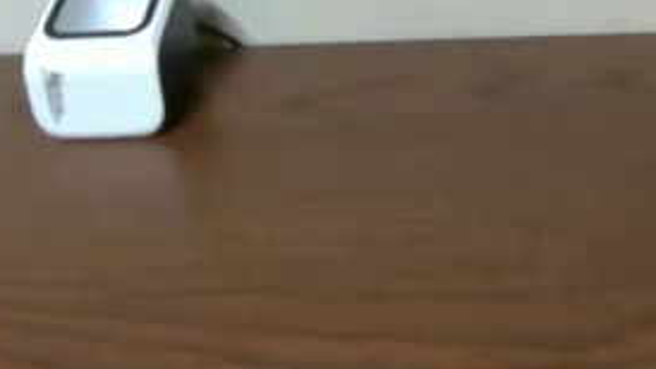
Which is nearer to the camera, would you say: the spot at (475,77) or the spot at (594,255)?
spot at (594,255)
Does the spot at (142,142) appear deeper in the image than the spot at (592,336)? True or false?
True.
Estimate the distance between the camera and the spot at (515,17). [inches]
22.8
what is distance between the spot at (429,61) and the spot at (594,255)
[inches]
9.8
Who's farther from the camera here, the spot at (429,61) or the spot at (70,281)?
spot at (429,61)
